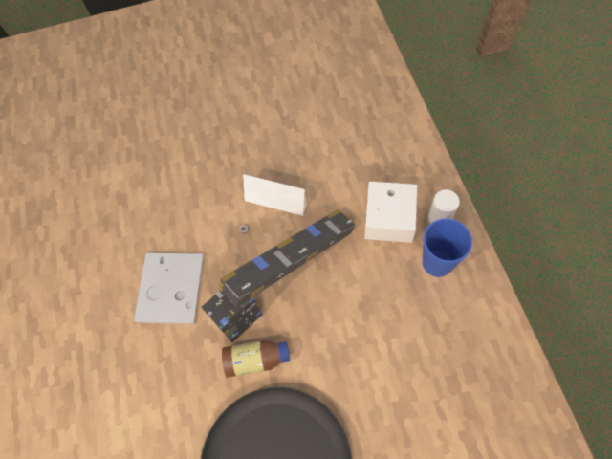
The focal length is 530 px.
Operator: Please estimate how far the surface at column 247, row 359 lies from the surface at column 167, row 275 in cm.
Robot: 20.6 centimetres
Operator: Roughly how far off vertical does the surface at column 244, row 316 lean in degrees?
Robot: 0 deg
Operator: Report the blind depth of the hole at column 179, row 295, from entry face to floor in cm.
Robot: 0.7 centimetres
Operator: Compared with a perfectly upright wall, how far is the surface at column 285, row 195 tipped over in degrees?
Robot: 21 deg
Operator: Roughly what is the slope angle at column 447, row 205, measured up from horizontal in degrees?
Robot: 0 deg
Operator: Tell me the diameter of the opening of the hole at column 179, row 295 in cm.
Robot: 1.7 centimetres
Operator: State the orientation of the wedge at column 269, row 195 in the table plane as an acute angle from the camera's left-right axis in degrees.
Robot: 18 deg
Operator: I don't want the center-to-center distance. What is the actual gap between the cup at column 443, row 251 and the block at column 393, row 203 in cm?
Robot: 2.2 centimetres
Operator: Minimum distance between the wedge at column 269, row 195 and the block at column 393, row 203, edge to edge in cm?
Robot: 10.4 centimetres
